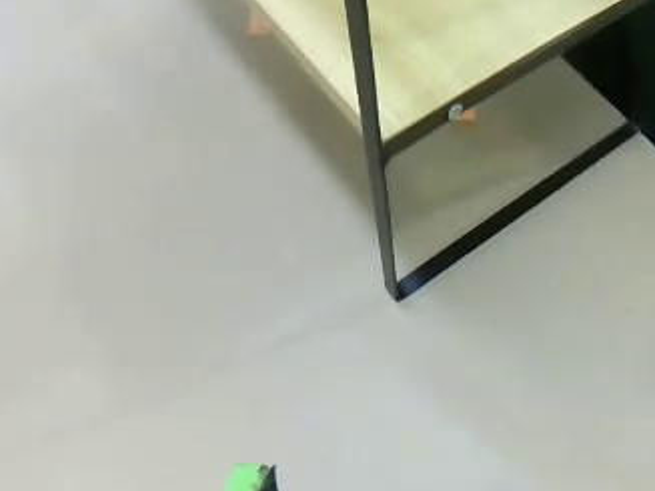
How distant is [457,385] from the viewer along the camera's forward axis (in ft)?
1.316

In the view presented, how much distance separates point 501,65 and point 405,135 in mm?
50

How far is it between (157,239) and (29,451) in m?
0.167

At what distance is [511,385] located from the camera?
0.394 meters

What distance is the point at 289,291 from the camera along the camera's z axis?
1.476 feet

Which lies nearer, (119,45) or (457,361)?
(457,361)

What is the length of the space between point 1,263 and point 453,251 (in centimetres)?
33.0

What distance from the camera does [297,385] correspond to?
42.3cm

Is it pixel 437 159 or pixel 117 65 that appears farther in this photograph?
pixel 117 65

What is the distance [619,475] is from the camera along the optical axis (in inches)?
14.06

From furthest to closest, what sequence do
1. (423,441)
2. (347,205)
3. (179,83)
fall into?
(179,83), (347,205), (423,441)

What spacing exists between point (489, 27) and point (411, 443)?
226mm

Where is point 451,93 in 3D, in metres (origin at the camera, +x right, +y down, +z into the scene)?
(0.049, -0.062, 0.287)

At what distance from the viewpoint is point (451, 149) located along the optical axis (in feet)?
1.534

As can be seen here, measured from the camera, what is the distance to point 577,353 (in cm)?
39.2

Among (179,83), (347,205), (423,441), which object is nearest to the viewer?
(423,441)

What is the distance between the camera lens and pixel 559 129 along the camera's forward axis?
0.456m

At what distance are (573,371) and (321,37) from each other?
227 mm

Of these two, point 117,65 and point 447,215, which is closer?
point 447,215

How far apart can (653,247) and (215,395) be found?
0.916 ft

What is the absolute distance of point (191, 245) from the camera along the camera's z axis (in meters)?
0.480

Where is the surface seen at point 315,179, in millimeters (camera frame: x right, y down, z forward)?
(-9, -43, 479)

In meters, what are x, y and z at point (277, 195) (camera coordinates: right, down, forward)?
(-0.034, -0.033, 0.481)
